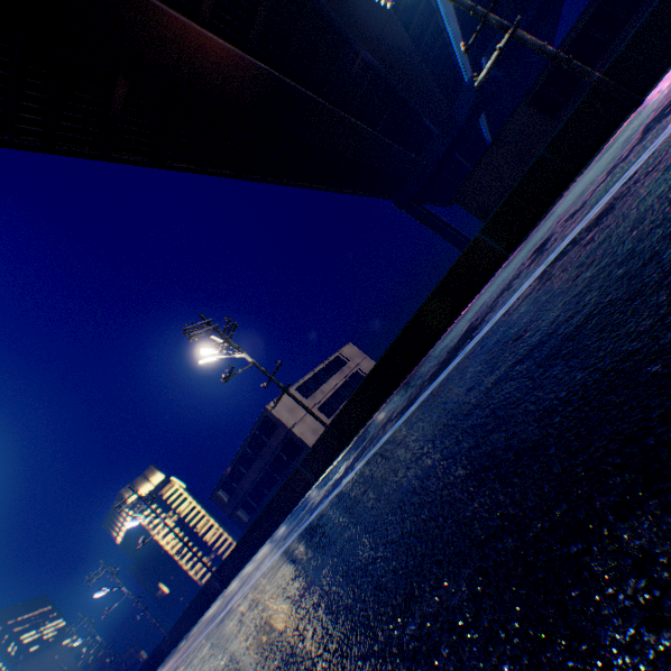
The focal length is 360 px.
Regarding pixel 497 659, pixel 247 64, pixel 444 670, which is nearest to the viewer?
pixel 497 659

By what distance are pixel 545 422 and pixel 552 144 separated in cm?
1196

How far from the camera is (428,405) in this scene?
5.17 meters

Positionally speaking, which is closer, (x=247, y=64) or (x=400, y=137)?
(x=247, y=64)

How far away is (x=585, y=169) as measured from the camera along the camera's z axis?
1016 centimetres

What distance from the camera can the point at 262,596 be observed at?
6.31 meters

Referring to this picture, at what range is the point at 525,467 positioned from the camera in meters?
1.63

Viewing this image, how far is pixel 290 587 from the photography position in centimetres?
461

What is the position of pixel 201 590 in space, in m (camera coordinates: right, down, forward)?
(-9.82, 18.78, 26.77)

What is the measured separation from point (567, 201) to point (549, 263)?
497 centimetres

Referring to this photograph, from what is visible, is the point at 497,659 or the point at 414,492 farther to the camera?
the point at 414,492

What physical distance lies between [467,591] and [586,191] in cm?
764

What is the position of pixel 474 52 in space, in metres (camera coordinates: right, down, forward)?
(15.50, -31.57, 39.44)

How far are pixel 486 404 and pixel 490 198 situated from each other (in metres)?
21.3

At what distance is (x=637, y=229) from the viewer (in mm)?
2570

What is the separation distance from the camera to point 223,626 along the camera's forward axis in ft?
27.3

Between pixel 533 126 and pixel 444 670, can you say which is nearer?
pixel 444 670

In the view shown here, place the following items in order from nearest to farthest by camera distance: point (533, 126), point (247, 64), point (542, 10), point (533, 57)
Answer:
point (247, 64)
point (533, 126)
point (542, 10)
point (533, 57)

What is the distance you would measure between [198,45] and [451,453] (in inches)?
604

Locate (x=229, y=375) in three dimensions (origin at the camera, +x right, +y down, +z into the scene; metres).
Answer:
(-4.64, 1.76, 15.87)

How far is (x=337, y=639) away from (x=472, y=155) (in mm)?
71299

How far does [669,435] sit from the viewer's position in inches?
41.2

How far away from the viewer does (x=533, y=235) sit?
988 cm
